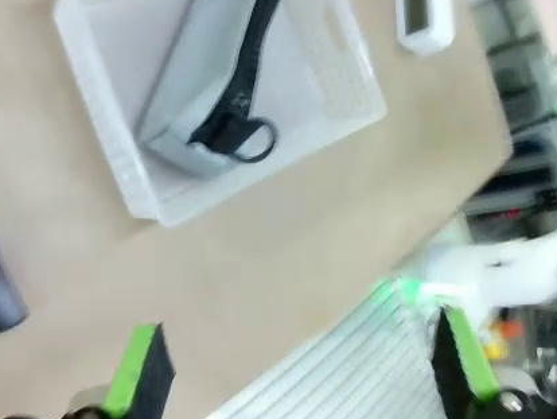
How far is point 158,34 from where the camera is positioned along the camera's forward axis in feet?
1.41

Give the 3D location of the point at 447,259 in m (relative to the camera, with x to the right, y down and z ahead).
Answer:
(0.314, 0.095, 0.870)

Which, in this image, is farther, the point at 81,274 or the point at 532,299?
the point at 532,299

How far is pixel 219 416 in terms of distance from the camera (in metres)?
0.61

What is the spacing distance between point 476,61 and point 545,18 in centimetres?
89.9

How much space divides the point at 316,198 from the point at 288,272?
3.56 inches

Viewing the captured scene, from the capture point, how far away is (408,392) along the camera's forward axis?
0.85m

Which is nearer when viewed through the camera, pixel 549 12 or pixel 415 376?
pixel 415 376

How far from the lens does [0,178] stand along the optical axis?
337mm

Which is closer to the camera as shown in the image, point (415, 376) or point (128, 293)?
point (128, 293)

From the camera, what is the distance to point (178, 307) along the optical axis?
43.1 centimetres

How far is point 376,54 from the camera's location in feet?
2.07

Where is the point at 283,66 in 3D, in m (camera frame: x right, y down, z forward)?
(0.006, -0.157, 0.522)

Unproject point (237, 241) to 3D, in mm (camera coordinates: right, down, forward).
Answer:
(-40, 32, 476)

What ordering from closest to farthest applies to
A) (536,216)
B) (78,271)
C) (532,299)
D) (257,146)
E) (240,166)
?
(78,271) → (240,166) → (257,146) → (532,299) → (536,216)

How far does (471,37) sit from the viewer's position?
82.2cm

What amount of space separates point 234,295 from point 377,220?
0.23 metres

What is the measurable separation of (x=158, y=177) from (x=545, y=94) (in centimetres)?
163.0

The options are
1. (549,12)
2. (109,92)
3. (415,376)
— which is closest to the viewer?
(109,92)

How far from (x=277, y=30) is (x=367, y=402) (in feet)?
2.01

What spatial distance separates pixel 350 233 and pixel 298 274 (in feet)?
0.30

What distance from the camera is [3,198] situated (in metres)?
0.34

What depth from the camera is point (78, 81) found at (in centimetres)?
38.0
